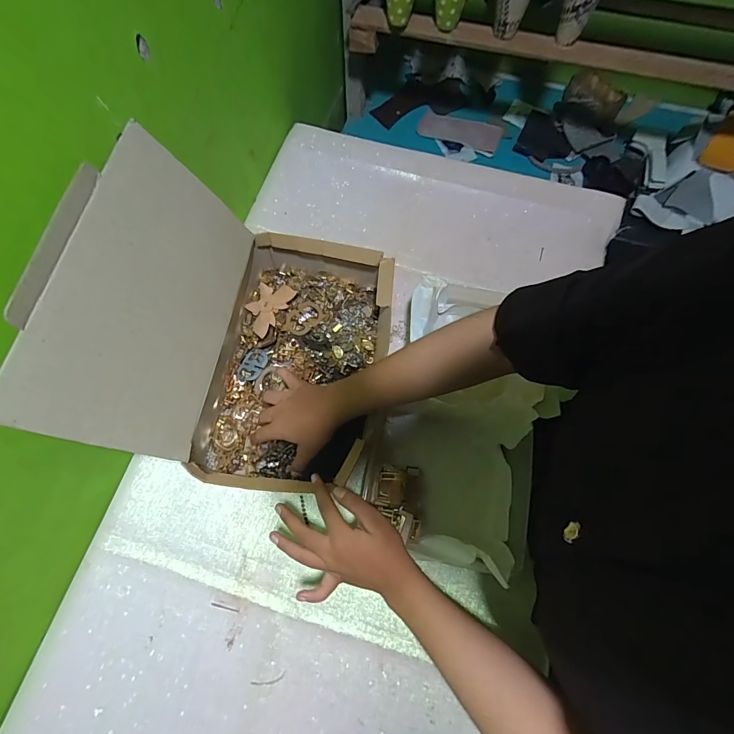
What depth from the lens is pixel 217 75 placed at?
1.630 ft

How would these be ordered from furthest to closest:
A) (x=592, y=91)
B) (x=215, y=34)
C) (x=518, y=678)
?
(x=592, y=91)
(x=215, y=34)
(x=518, y=678)

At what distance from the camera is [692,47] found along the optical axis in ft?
2.356

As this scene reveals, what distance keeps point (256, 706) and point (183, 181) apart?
615 mm

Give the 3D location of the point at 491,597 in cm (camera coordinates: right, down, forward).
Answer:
(15.4, 28.6, 49.3)

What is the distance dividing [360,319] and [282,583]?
0.371 metres

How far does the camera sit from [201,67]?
486 millimetres

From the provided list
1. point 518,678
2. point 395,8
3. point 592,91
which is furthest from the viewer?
point 592,91

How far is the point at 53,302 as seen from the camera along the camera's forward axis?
316 millimetres

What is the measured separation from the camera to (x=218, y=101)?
525 mm

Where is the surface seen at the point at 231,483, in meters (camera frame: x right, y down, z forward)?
(-0.154, 0.129, 0.427)

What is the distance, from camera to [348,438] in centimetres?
50.8

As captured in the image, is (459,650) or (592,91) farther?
(592,91)

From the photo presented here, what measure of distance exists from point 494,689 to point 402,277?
523 millimetres

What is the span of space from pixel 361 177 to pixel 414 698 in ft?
2.521

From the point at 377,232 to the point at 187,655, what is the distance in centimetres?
66.1

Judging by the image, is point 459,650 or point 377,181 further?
point 377,181

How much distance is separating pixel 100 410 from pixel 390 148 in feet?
2.076

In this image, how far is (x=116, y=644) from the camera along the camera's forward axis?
46.3 centimetres

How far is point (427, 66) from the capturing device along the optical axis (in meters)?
0.926

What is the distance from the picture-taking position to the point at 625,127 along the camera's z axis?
86.5 centimetres

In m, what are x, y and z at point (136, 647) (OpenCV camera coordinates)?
(-0.285, 0.344, 0.465)
